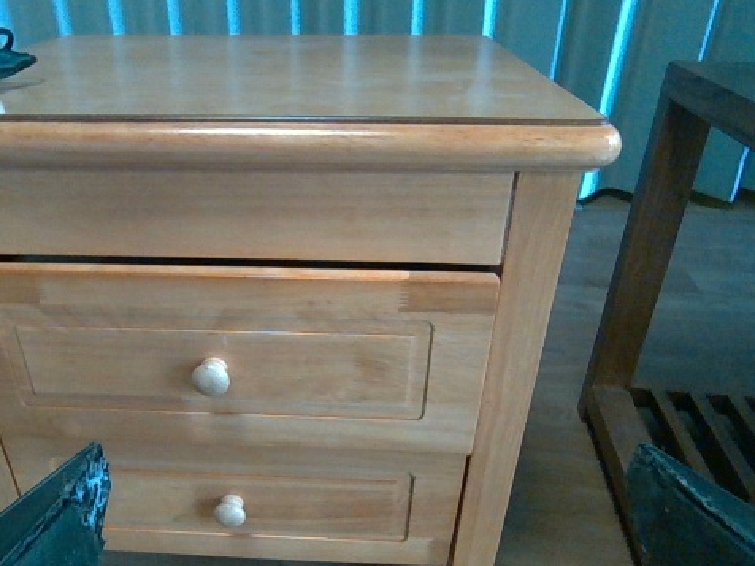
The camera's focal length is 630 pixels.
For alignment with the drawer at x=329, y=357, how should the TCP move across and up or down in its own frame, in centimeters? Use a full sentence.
The in-plane displacement from the gripper axis to the drawer at x=329, y=357 amounts to 0.8cm right and 17.5cm down.
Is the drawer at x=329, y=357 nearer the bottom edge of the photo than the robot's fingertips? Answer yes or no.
No.
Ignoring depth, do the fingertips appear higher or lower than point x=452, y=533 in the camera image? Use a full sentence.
The fingertips are higher in the camera image.
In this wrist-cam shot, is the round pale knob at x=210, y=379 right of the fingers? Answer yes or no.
No.
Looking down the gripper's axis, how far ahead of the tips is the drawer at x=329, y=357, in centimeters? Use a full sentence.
In the gripper's forward direction, the gap from the tips to the drawer at x=329, y=357 measures 29.1cm.
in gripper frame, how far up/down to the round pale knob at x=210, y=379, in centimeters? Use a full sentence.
The up/down move of the end effector in its own frame that lines it up with the round pale knob at x=210, y=379 is 19.1cm down.
